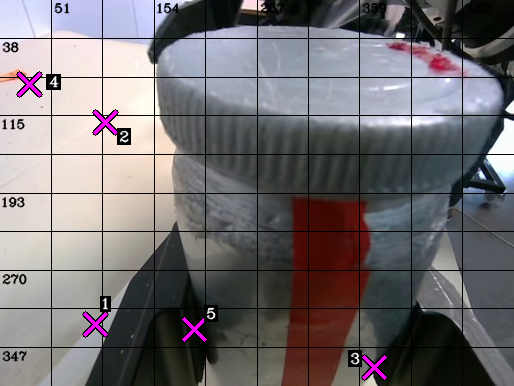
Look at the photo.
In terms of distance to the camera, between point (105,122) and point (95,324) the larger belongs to point (105,122).
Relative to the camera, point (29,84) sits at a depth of 19.0 inches.
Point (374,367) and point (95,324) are 2.3 inches apart.
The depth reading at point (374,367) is 2.6 inches.
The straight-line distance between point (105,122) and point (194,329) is 15.4 inches.
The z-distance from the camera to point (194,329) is 2.5 inches.
